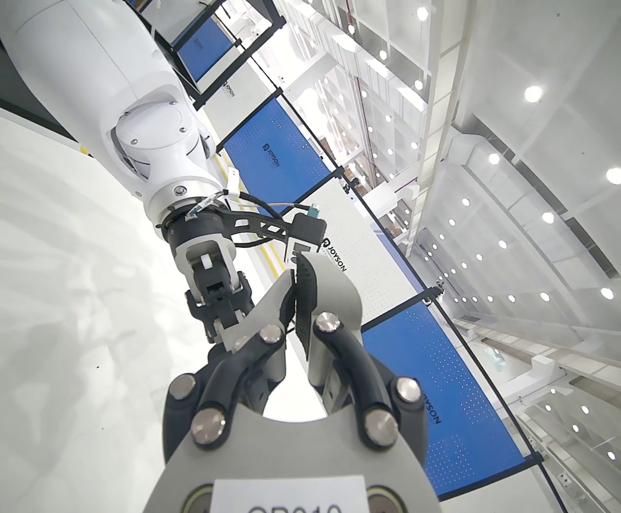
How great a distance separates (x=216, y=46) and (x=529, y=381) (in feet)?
23.062

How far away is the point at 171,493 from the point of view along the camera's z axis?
4.5cm

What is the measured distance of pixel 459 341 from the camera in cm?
180.8

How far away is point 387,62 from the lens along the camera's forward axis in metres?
3.974

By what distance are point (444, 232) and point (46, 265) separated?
706.5cm

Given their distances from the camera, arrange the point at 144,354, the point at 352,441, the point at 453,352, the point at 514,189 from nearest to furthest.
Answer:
the point at 352,441 → the point at 144,354 → the point at 453,352 → the point at 514,189

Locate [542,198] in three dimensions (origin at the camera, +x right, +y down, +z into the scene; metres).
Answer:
(3.884, -0.939, 3.469)

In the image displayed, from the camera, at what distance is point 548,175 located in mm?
3127

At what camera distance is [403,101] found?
150.38 inches

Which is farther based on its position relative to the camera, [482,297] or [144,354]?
[482,297]

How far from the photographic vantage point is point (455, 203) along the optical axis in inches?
198.96

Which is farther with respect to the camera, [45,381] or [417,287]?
[417,287]

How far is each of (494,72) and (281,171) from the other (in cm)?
336.3

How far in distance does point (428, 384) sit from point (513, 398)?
13.296ft

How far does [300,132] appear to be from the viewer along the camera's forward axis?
82.53 inches

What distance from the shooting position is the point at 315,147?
2.057 m

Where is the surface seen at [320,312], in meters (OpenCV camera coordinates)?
(0.007, 0.023, 0.093)

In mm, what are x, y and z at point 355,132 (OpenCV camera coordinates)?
(1374, -3189, 5924)

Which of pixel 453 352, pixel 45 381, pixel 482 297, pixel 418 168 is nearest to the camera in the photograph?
pixel 45 381

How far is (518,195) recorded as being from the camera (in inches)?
149.26

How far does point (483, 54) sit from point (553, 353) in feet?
18.443

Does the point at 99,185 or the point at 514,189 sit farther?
the point at 514,189

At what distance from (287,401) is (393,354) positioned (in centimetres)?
173.3
